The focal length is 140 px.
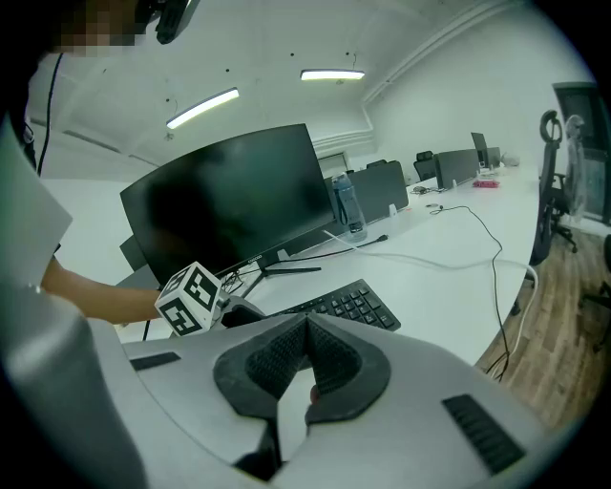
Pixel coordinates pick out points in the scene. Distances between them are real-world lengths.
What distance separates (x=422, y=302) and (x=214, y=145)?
1.953 ft

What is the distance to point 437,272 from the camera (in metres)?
0.24

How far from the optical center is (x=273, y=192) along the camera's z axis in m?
0.41

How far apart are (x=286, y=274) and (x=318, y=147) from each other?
3526 mm

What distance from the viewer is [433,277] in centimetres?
23.4

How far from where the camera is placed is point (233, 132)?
2476mm

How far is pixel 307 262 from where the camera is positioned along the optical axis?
1.694 ft

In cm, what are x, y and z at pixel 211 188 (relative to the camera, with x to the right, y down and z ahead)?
(-25.9, -14.5, 33.0)

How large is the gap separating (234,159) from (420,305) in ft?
1.77

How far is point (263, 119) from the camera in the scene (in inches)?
100.35

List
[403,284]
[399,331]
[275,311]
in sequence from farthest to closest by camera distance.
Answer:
[275,311], [403,284], [399,331]

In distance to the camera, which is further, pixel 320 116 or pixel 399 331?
pixel 320 116

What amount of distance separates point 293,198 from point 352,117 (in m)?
4.08

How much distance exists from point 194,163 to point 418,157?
3.50 metres

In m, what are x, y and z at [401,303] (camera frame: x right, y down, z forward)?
(0.168, 0.109, 0.222)

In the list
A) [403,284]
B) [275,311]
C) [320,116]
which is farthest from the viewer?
[320,116]

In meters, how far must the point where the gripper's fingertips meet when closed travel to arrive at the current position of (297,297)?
0.26

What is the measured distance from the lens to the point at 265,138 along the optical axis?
0.36 metres

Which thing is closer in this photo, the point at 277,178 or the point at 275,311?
the point at 275,311

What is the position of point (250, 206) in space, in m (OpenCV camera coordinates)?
(-0.164, -0.102, 0.387)

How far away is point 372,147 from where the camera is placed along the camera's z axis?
346.5cm

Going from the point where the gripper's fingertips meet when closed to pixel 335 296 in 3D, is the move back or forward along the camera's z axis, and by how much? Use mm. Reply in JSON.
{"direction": "forward", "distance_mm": 164}

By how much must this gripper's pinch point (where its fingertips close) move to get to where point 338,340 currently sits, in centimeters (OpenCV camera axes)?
(2.3, -0.2, -4.0)

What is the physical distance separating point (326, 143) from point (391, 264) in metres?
3.65

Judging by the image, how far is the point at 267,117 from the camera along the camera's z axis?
256.3 cm

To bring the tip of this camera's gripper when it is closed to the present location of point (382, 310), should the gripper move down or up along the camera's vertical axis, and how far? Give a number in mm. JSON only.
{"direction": "down", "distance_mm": 58}

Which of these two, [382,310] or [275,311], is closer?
[382,310]
